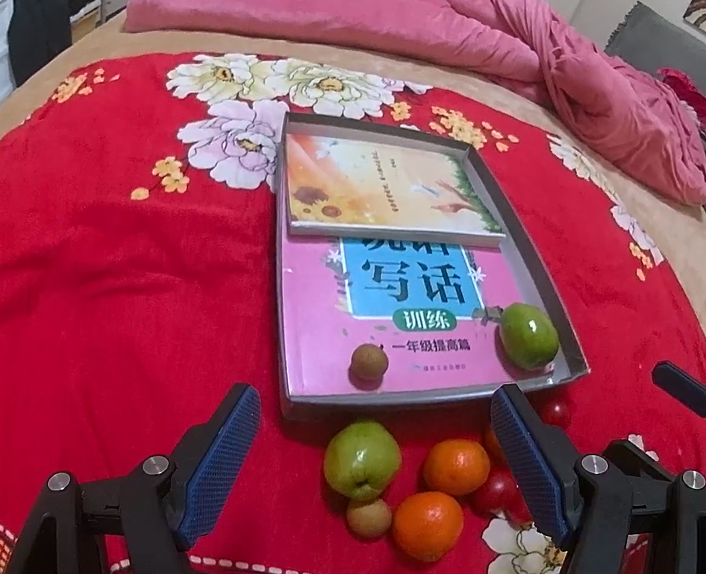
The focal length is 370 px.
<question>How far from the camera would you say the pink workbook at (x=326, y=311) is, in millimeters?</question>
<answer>257 mm</answer>
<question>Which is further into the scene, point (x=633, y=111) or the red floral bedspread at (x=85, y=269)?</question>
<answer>point (x=633, y=111)</answer>
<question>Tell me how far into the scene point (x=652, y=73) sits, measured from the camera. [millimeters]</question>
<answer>1194 mm</answer>
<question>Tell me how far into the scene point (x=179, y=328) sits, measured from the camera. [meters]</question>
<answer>0.228 m</answer>
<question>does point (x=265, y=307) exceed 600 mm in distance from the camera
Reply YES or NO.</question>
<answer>NO</answer>
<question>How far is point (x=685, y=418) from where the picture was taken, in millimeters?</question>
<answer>260 mm</answer>
